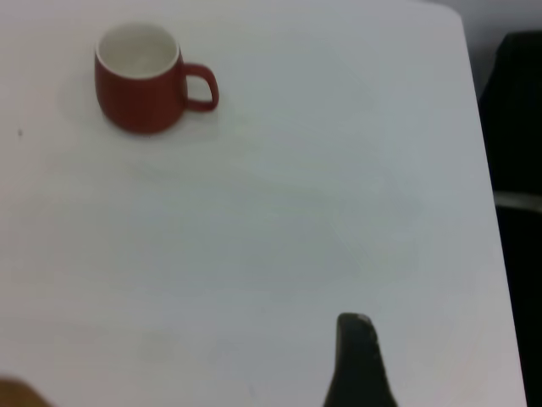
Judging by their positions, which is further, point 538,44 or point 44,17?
point 538,44

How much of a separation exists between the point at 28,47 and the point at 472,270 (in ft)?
1.79

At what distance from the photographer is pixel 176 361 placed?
0.45 meters

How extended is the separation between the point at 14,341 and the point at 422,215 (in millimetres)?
405

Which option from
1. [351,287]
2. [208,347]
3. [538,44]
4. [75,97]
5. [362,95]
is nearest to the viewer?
[208,347]

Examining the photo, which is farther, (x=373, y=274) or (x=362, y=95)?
(x=362, y=95)

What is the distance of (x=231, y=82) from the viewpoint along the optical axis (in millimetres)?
607

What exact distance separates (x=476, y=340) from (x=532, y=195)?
1.365ft

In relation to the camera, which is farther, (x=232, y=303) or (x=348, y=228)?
(x=348, y=228)

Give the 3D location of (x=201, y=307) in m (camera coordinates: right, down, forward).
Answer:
(-0.059, 0.091, 0.470)

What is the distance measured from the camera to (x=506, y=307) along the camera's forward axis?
50.7 centimetres

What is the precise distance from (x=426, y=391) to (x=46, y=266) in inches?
14.11

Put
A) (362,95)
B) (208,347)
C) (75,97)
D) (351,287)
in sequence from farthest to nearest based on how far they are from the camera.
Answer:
(362,95) → (75,97) → (351,287) → (208,347)

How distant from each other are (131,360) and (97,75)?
276 mm

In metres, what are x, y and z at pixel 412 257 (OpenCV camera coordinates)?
(0.148, 0.050, 0.521)

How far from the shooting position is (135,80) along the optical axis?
19.32 inches

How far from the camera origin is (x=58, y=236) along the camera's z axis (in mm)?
488

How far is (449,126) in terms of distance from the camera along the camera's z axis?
611mm

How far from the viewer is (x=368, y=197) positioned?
0.55 m

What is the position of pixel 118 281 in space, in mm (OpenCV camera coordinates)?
(-136, 68, 473)

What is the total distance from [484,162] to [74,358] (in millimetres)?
473

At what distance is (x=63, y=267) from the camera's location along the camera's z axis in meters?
0.47

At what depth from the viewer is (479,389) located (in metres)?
0.47
